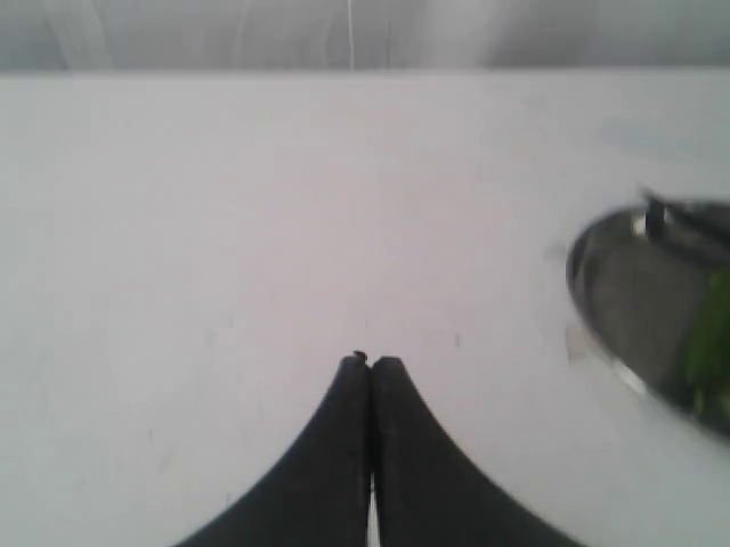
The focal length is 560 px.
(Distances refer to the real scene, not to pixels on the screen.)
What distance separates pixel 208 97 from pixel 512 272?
46.5cm

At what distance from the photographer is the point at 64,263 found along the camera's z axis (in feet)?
1.352

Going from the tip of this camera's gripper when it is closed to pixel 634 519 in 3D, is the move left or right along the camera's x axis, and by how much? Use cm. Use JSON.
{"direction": "right", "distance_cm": 12.6}

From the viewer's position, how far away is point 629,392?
33.0 centimetres

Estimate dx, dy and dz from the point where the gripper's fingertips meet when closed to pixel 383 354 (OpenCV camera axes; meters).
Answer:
(0.011, 0.034, 0.227)

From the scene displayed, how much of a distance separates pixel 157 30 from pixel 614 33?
601 millimetres

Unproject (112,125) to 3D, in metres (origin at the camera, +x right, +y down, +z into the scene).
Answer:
(-0.275, -0.134, 0.620)

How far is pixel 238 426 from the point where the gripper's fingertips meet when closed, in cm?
20.3

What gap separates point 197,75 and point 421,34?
30.8 cm

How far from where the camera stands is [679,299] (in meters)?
0.396

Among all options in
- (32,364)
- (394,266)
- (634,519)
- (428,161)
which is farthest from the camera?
(428,161)

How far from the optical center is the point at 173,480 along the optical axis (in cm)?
27.5

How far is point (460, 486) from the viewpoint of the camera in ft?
0.234

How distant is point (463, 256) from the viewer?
434 millimetres

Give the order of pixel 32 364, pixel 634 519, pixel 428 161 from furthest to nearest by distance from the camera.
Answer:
pixel 428 161 > pixel 32 364 > pixel 634 519

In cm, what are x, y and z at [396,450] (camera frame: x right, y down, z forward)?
(0.5, 2.9, 8.0)

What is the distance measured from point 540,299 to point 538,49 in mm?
484

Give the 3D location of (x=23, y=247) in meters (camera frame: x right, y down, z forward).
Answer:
(-0.256, 0.000, 0.427)

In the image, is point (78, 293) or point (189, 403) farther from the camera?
point (78, 293)

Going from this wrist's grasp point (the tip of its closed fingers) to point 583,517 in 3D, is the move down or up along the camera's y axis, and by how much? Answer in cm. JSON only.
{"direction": "down", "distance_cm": 9.5}

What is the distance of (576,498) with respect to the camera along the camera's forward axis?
10.77 inches

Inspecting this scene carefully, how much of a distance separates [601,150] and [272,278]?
15.32 inches

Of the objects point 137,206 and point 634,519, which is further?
point 137,206

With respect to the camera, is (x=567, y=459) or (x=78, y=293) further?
(x=78, y=293)

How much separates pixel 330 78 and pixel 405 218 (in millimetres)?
367

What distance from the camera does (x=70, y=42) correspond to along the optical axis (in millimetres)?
746

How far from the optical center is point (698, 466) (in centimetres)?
29.0
